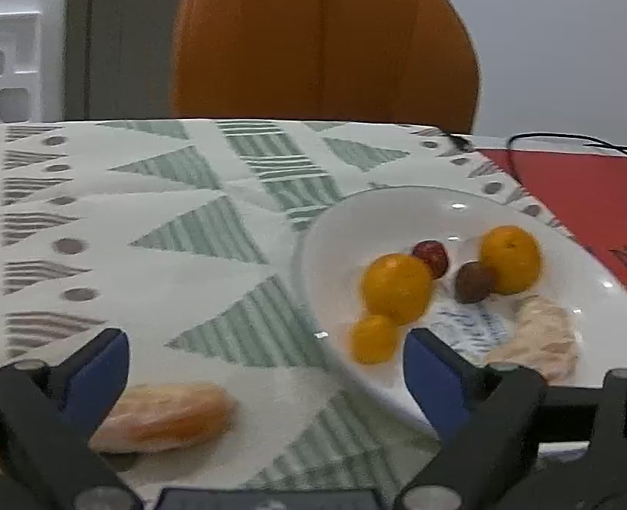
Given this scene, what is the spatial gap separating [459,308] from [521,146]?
347mm

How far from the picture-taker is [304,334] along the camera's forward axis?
0.283 m

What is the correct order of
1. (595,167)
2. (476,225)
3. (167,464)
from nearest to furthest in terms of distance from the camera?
(167,464)
(476,225)
(595,167)

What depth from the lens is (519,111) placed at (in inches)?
44.23

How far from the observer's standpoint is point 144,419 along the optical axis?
0.672 feet

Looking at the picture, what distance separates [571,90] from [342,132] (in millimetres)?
707

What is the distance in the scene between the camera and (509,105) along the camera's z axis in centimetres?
114.8

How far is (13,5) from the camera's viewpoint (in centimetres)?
128.9

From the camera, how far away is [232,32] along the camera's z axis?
62.8 centimetres

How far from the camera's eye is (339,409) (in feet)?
0.811

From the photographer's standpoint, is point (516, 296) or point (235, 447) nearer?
point (235, 447)

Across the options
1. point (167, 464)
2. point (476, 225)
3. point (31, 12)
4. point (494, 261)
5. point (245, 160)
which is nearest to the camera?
point (167, 464)

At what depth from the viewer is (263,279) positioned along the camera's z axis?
0.312 metres

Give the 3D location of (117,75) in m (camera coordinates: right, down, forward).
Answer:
(-0.581, -0.528, 1.530)

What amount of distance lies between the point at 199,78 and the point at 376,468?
502 millimetres

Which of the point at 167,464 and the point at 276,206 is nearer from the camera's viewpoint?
the point at 167,464

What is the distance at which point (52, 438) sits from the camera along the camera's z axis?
7.2 cm

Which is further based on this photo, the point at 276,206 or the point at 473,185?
the point at 473,185

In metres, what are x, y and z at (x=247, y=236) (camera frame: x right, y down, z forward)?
(-0.040, -0.011, 0.342)

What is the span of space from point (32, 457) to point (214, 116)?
60.0 cm

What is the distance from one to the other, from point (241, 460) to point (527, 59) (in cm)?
110.0

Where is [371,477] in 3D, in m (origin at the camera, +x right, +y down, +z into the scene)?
(0.025, 0.094, 0.223)

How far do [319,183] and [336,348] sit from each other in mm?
197
